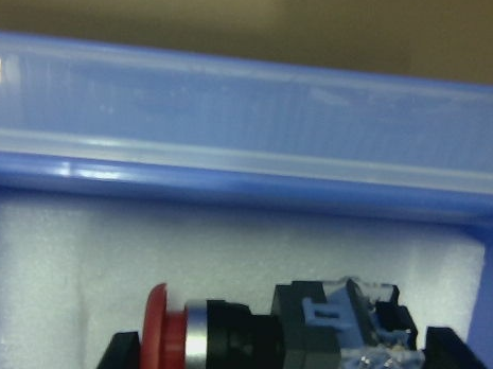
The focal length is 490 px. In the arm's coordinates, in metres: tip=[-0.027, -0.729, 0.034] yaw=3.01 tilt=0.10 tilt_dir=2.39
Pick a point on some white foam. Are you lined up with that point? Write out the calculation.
White foam: pixel (62, 268)
Where the gripper would land: (280, 343)
Offset right in the picture ≈ -0.073 m
Offset up in the picture ≈ 0.023 m
Picture right, in the arm's axes = (cos(yaw), sin(yaw)) = (cos(3.01), sin(3.01)) = (-0.991, 0.131)
Picture up, in the arm's axes = (-sin(yaw), cos(yaw)) = (-0.131, -0.991)
Move = offset right × picture right + offset up × picture up = -0.073 × (-0.991, 0.131) + 0.023 × (-0.131, -0.991) = (0.069, -0.032) m
Target = tip + move = (-0.027, -0.729) + (0.069, -0.032) = (0.042, -0.761) m
Length of the move = √(0.069² + (-0.032)²) = 0.076 m
Lined up (within 0.02 m)? 0.076 ≥ 0.02, so no
